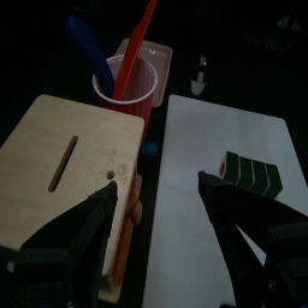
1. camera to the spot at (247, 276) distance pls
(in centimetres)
I'd estimate 10.1 centimetres.
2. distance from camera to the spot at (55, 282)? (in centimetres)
That's 6.8 centimetres.
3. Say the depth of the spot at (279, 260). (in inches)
About 2.8 inches from the camera.
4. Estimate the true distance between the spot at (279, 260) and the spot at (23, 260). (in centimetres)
9.6 centimetres
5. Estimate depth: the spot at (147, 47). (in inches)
I'd say 21.3 inches.
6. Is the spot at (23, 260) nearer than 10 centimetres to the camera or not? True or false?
True
